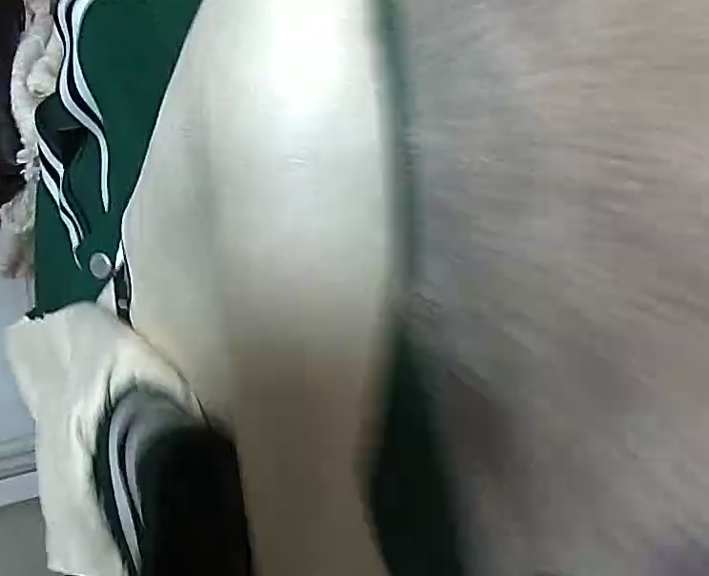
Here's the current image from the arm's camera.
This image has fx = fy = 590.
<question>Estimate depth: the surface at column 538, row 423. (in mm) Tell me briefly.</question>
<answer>The surface at column 538, row 423 sits 103 mm from the camera.</answer>
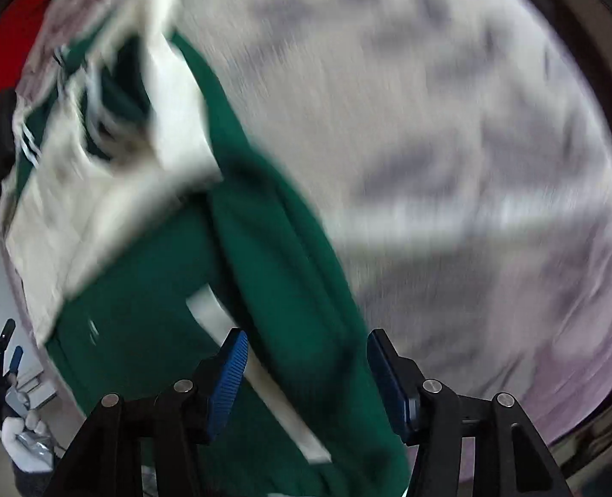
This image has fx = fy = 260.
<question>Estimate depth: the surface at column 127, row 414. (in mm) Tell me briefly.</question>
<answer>The surface at column 127, row 414 sits 59 mm from the camera.</answer>
